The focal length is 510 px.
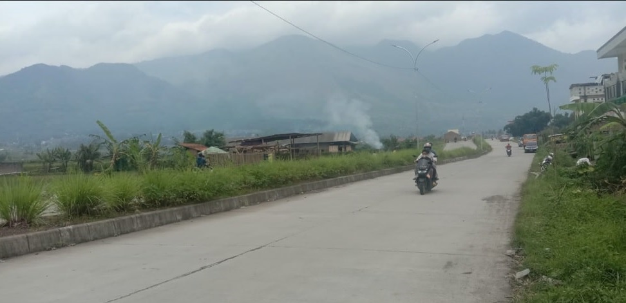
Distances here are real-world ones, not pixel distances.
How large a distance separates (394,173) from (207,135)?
23001mm

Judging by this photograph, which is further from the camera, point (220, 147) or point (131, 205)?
point (220, 147)

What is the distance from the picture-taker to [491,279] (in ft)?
18.7

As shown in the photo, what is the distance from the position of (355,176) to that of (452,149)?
29637 millimetres

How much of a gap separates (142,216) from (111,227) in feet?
2.65

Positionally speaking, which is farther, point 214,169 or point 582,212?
point 214,169

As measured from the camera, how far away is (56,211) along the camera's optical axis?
9094 mm

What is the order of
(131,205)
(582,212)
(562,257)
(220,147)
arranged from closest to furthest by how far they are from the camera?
(562,257), (582,212), (131,205), (220,147)

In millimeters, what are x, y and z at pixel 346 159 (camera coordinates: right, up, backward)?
(1529, -371, -23734)

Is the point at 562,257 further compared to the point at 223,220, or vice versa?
the point at 223,220

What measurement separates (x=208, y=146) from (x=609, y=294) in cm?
4174

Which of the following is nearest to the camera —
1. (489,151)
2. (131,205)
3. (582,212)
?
(582,212)

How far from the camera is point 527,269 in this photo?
5770 millimetres

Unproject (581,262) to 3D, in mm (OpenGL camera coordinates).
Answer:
(2734, -1123, -5234)

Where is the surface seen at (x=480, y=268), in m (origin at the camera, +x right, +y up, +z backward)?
(2.02, -1.41, -6.20)

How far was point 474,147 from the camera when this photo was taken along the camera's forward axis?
66.1 metres

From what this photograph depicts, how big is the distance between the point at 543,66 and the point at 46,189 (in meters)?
33.0

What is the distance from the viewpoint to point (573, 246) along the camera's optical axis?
19.4ft

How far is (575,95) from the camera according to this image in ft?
206

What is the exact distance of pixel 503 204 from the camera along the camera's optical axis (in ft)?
41.0

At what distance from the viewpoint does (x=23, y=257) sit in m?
7.46

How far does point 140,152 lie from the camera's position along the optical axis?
14.4 m

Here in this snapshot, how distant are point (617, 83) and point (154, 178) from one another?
31314 millimetres
